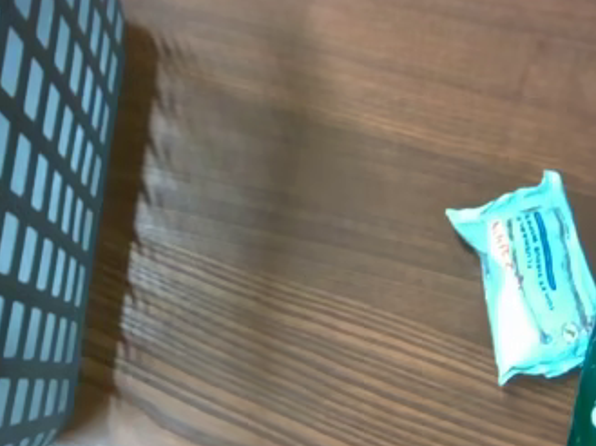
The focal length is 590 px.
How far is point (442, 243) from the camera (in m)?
0.404
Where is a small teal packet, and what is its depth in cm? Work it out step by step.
Pixel: (544, 298)
Opposite edges: (505, 196), (560, 374)
Size in pixels = √((560 − 505)² + (374 − 196)²) = 186 px
Physical size ≈ 11.6 cm
Distance from the camera = focal length × physical size ÷ size in pixels = 590 × 11.6 ÷ 186 = 36.8 cm
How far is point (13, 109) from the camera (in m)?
0.248
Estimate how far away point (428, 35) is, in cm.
42.9
